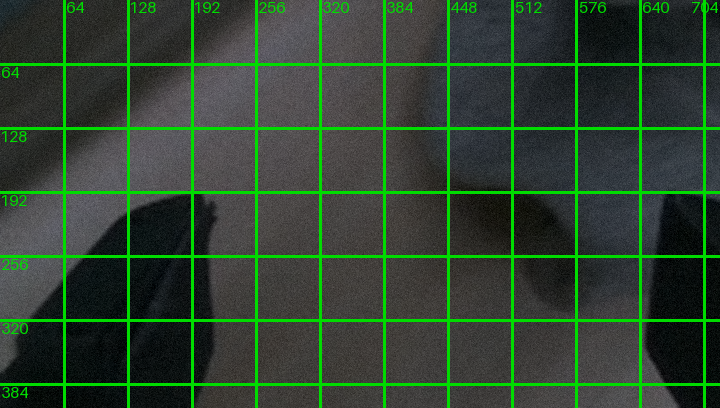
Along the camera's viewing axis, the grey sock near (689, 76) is 159 mm out.
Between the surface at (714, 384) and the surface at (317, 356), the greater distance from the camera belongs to the surface at (317, 356).
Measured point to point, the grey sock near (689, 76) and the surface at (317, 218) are 82 mm apart.
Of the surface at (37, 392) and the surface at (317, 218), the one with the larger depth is the surface at (317, 218).
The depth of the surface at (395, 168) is 163 mm.
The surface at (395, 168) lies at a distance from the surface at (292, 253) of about 28 mm.
